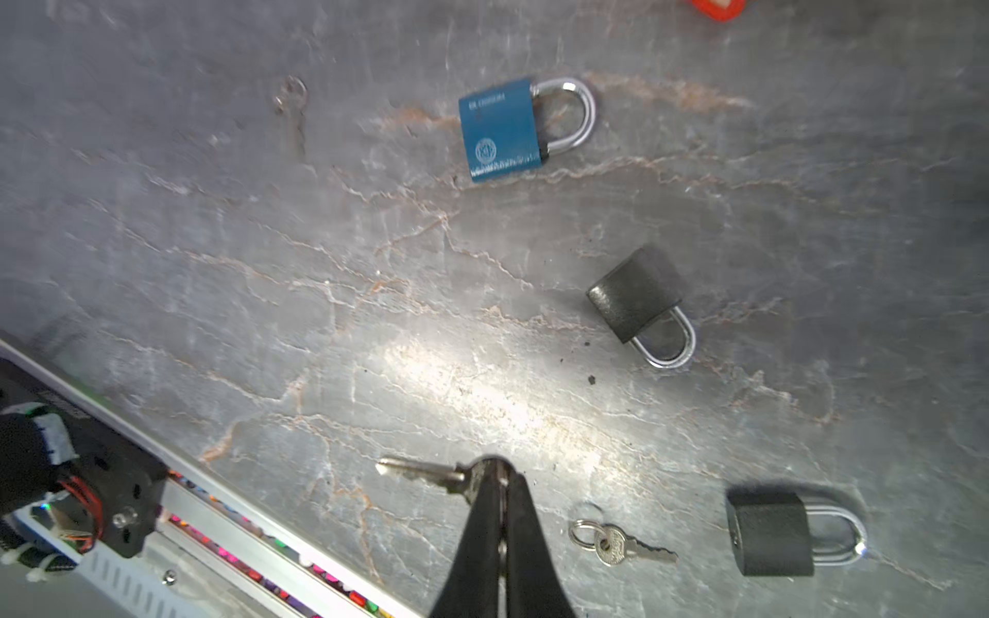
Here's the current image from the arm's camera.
Please tell me how long the blue padlock is. Give it in m. Answer: 0.063
